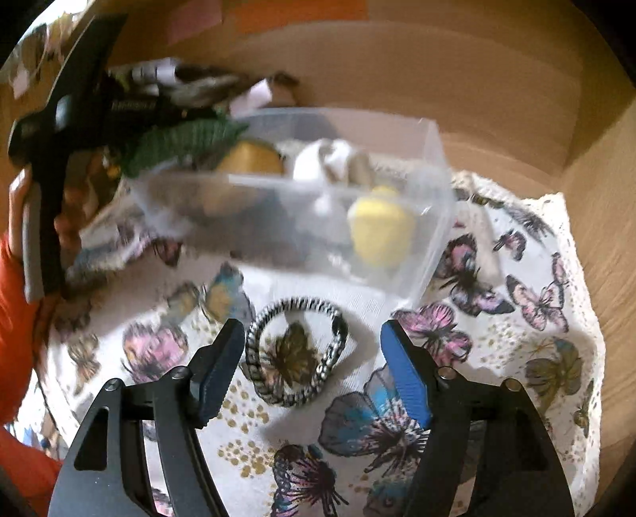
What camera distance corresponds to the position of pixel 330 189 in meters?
0.11

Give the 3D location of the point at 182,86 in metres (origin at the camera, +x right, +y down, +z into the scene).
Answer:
(-0.183, -0.250, 0.243)

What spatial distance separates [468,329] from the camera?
12.8 centimetres

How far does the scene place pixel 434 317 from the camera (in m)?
0.14

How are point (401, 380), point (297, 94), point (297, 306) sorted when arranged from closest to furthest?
point (401, 380)
point (297, 306)
point (297, 94)

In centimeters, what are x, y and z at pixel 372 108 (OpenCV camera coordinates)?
(8.6, -22.1, 29.3)

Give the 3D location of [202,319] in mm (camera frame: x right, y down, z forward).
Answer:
(-70, 36, 142)

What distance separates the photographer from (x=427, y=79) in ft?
0.75

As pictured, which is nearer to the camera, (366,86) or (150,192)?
(150,192)

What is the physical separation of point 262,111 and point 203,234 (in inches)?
6.55

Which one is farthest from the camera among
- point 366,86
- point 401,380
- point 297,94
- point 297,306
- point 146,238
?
point 297,94

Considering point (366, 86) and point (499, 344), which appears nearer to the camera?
point (499, 344)

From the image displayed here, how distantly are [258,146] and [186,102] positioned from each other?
246mm

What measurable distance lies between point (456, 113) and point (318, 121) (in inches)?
7.66

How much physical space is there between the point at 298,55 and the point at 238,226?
30.2 centimetres

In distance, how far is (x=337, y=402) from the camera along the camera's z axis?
0.354ft

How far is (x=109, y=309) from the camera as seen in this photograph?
0.15m

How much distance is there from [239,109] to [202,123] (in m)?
0.18

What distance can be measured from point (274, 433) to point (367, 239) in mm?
109

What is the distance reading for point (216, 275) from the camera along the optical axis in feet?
0.55

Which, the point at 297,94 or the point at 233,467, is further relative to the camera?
the point at 297,94

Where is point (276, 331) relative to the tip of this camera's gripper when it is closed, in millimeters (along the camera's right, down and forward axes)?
(-21, 3, 8)

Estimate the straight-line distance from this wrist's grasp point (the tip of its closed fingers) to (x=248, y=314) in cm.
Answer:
4.3

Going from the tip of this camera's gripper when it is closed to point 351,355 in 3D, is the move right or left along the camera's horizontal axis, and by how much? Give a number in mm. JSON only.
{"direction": "right", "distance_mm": 21}

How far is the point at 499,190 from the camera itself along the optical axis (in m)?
0.21

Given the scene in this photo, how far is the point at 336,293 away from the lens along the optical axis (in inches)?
6.08

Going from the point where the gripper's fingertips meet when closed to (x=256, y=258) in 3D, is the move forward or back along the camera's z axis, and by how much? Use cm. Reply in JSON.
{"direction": "forward", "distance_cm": 4.6}
